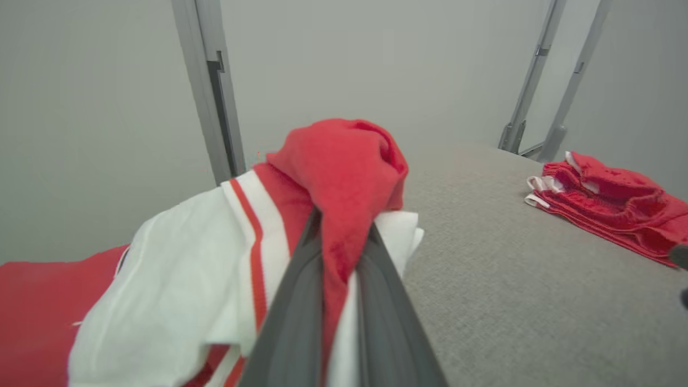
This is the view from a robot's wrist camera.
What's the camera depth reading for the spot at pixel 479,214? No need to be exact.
29 cm.
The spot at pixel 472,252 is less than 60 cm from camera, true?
Yep.
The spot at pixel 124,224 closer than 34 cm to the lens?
Nope.
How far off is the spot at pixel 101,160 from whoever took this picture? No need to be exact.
41 cm.
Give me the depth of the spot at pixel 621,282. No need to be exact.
22 cm.
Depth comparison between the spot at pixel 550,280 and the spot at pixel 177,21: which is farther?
The spot at pixel 177,21.
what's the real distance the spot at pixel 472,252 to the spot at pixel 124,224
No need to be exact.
55 cm.
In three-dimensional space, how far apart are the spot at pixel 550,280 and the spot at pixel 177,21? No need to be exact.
55 cm.
